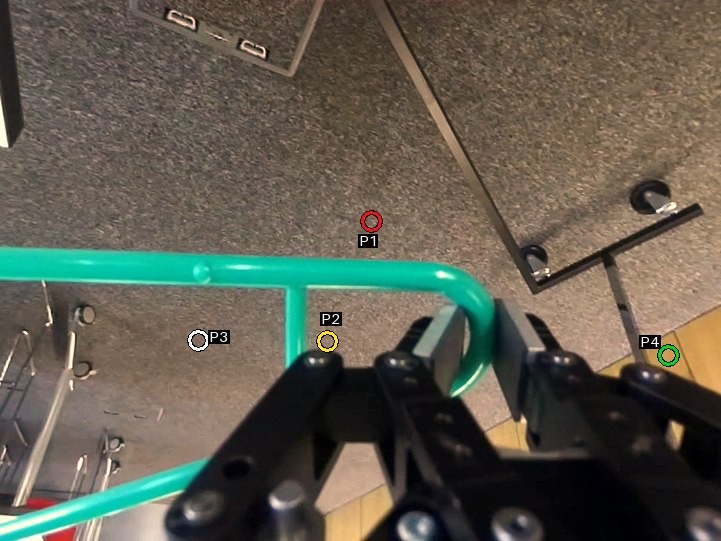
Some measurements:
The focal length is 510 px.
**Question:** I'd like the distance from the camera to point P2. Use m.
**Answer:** 2.14

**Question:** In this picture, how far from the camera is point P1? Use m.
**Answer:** 1.54

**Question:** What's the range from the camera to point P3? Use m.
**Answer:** 2.13

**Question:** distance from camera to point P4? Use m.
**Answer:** 2.07

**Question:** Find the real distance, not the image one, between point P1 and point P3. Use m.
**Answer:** 1.01

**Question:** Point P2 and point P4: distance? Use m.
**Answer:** 1.40

